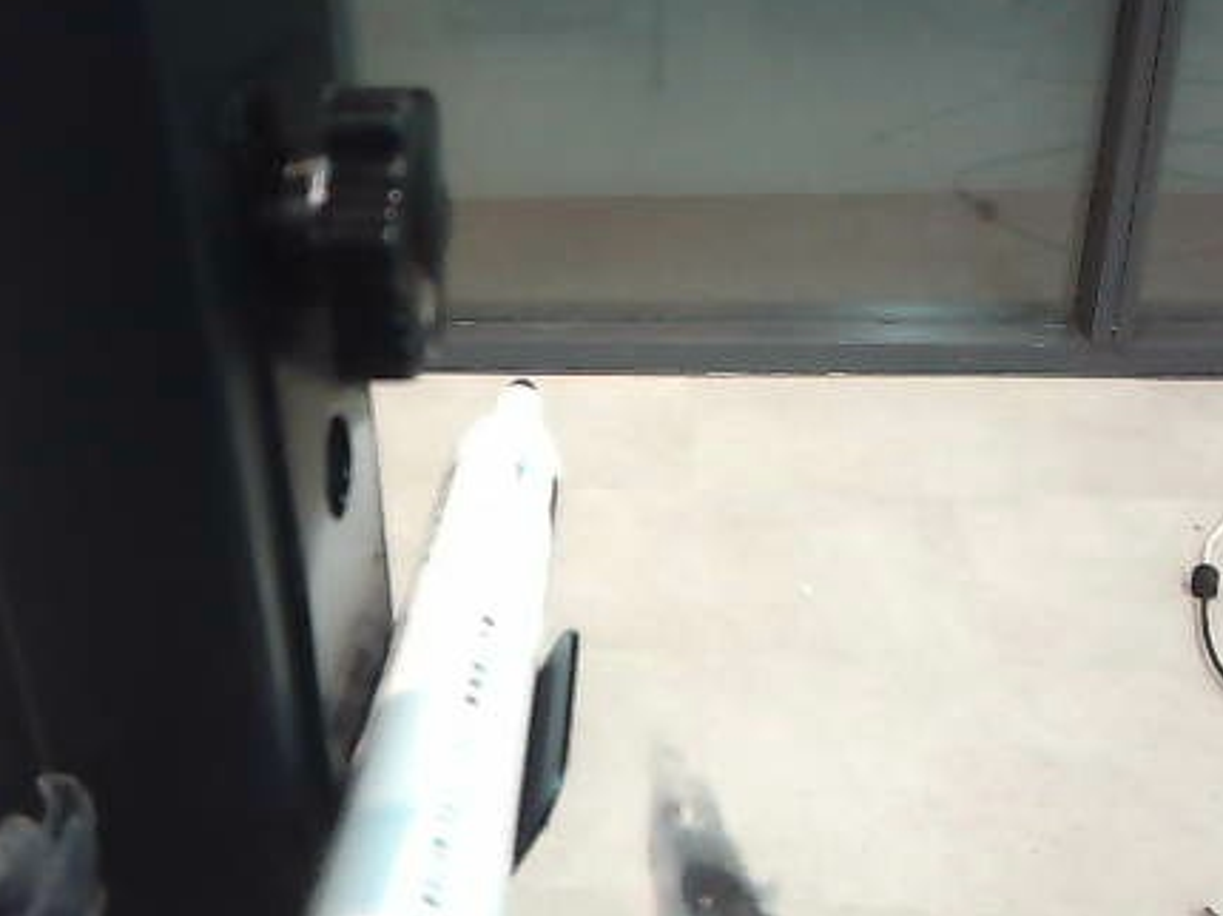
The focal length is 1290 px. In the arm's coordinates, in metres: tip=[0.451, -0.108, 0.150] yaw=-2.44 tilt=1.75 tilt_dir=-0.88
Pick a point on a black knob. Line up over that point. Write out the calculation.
Black knob: at (345, 200)
Going straight down, the gripper lands at: (373, 860)
Offset right in the image ≈ 0.001 m
Offset up in the image ≈ 0.010 m
Image right, in the arm's axes = (cos(yaw), sin(yaw)) = (cos(-2.44), sin(-2.44)) = (-0.764, -0.645)
Image up, in the arm's axes = (-sin(yaw), cos(yaw)) = (0.645, -0.764)
Move = offset right · image right + offset up · image up = 0.001 · (-0.764, -0.645) + 0.010 · (0.645, -0.764) = (0.006, -0.008) m
New position = tip + move = (0.451, -0.108) + (0.006, -0.008) = (0.457, -0.116) m
Distance to move = √(0.006² + (-0.008)²) = 0.010 m
Lined up already (within 0.02 m)? 0.010 < 0.02, so yes
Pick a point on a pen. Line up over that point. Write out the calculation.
Pen: at (453, 698)
Going straight down, the gripper lands at: (373, 860)
Offset right in the image ≈ 0.006 m
Offset up in the image ≈ 0.019 m
Image right, in the arm's axes = (cos(yaw), sin(yaw)) = (cos(-2.44), sin(-2.44)) = (-0.764, -0.645)
Image up, in the arm's axes = (-sin(yaw), cos(yaw)) = (0.645, -0.764)
Move = offset right · image right + offset up · image up = 0.006 · (-0.764, -0.645) + 0.019 · (0.645, -0.764) = (0.008, -0.018) m
New position = tip + move = (0.451, -0.108) + (0.008, -0.018) = (0.459, -0.126) m
Distance to move = √(0.008² + (-0.018)²) = 0.01970 m
Lined up already (within 0.02 m)? 0.01970 < 0.02, so yes
